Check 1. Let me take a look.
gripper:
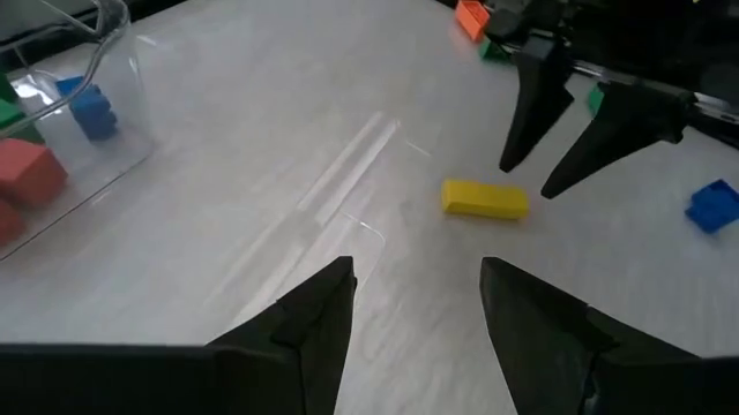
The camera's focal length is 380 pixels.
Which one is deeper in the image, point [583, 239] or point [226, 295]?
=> In terms of distance to the camera, between point [226, 295] and point [583, 239] the larger belongs to point [583, 239].
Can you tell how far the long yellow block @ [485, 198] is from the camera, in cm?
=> From the lens, the long yellow block @ [485, 198] is about 32.4 centimeters away.
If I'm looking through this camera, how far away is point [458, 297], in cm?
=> Seen from the camera, point [458, 297] lies at a depth of 28.3 centimeters.
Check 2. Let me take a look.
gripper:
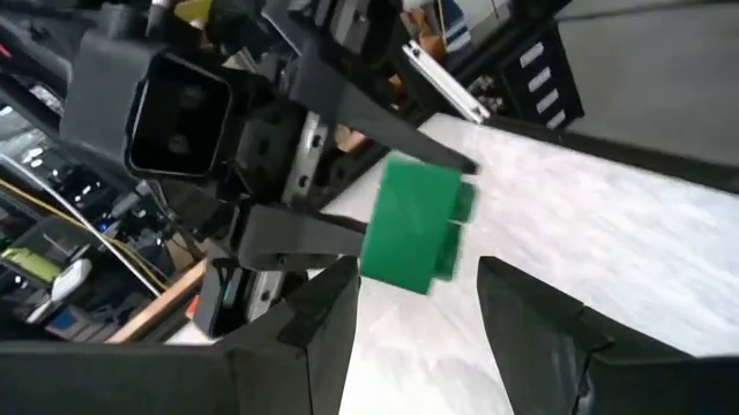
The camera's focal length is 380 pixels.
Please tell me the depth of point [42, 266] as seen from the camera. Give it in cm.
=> The depth at point [42, 266] is 177.8 centimeters.
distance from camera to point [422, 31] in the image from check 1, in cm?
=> By my estimate, point [422, 31] in the image from check 1 is 49.1 centimeters from the camera.
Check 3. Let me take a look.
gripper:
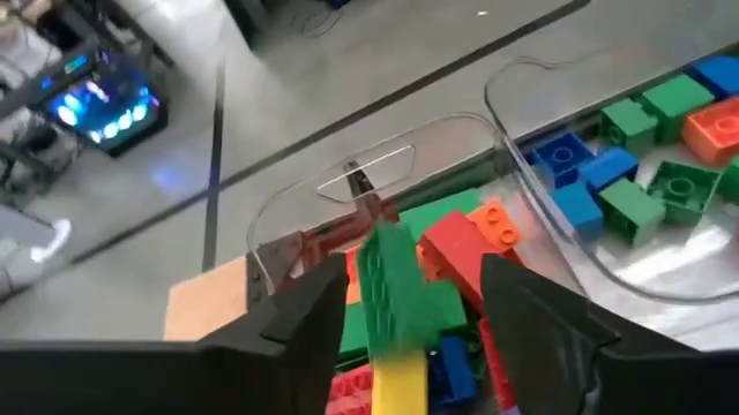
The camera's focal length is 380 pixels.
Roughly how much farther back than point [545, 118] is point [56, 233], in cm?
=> Point [56, 233] is more remote from the camera than point [545, 118] by 211.3 centimeters.
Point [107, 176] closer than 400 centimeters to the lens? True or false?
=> True.
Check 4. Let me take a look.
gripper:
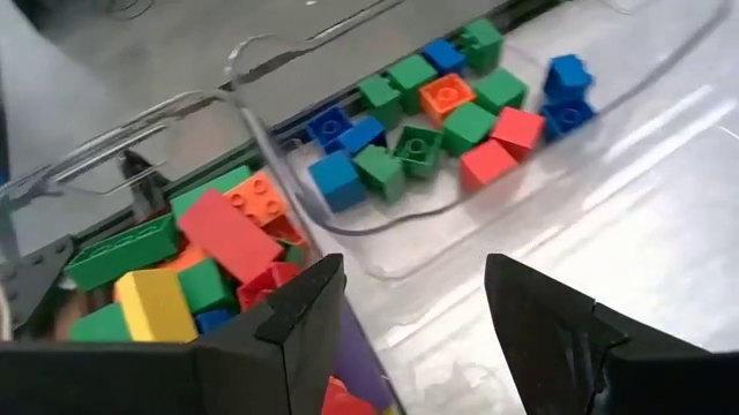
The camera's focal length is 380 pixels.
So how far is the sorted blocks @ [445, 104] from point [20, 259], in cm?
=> Taking depth into account, the sorted blocks @ [445, 104] and point [20, 259] are 36.4 centimeters apart.
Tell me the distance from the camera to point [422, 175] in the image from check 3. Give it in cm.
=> Point [422, 175] in the image from check 3 is at a depth of 33.4 centimeters.
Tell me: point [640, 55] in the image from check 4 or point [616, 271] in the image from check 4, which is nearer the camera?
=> Between point [640, 55] in the image from check 4 and point [616, 271] in the image from check 4, the lens is nearest to point [616, 271] in the image from check 4.
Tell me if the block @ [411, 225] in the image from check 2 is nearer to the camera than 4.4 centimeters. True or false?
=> False.
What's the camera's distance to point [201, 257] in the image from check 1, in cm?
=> Point [201, 257] in the image from check 1 sits 25.9 centimeters from the camera.
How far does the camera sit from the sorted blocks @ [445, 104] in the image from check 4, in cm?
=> The distance between the lens and the sorted blocks @ [445, 104] in the image from check 4 is 30.1 centimeters.
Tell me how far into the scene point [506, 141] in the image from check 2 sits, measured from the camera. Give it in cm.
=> Point [506, 141] in the image from check 2 has a depth from the camera of 41.5 centimeters.
